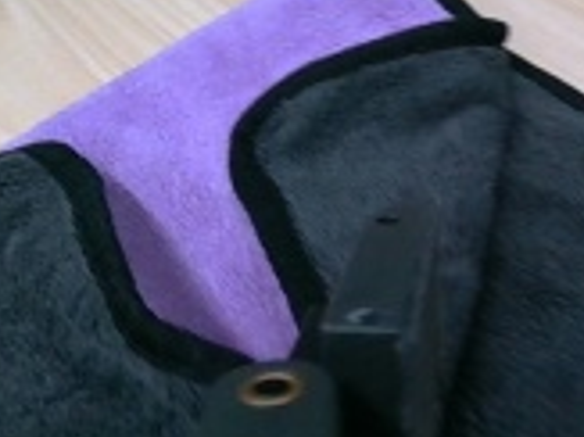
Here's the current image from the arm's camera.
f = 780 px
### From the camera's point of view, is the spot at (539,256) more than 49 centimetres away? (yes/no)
No.

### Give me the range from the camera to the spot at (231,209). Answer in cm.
23 centimetres or so.

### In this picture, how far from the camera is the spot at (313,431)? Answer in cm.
Around 7 centimetres.

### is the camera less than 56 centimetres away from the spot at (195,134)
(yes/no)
Yes.

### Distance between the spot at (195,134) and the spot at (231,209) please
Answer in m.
It's about 0.03 metres.

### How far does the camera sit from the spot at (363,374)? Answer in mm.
75 millimetres or so.

